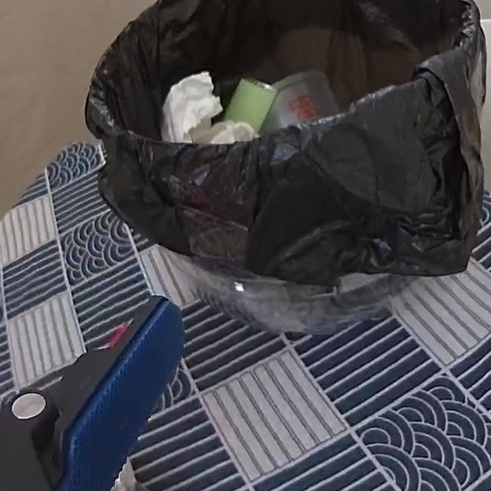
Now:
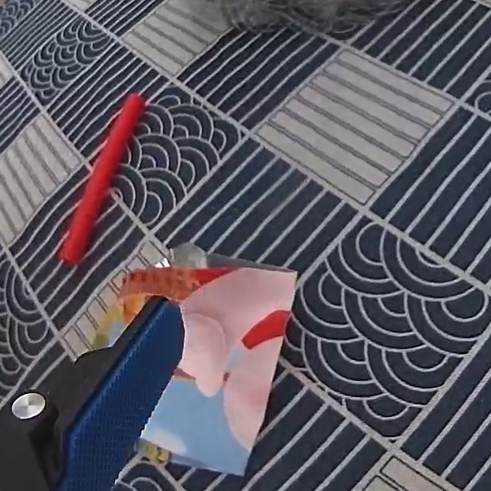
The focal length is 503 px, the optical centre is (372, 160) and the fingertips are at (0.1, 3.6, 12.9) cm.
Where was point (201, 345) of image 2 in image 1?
out of view
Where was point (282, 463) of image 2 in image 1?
out of view
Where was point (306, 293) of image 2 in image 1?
out of view
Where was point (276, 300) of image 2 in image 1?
out of view
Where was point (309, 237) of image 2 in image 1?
[208, 487]
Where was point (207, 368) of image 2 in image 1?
out of view
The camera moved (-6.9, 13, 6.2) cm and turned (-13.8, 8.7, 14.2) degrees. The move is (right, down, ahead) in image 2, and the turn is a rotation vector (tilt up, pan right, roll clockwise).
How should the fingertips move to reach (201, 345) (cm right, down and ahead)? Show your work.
Match in image 1: out of view, so can't triangulate
Depth by eye ≈ 17.5 cm
Right of the camera ≈ -6.6 cm
Down from the camera ≈ 7.1 cm
From the fingertips = (right, down, depth) - fingertips = (-6.6, 7.1, 17.5) - (0.1, 3.6, 12.9) = (-6.7, 3.5, 4.6) cm
Between the fingers? no
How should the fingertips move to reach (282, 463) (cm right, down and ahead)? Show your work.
Match in image 1: out of view, so can't triangulate
Depth by eye ≈ 16.7 cm
Right of the camera ≈ -3.5 cm
Down from the camera ≈ 11.7 cm
From the fingertips = (right, down, depth) - fingertips = (-3.5, 11.7, 16.7) - (0.1, 3.6, 12.9) = (-3.6, 8.1, 3.8) cm
Between the fingers? no
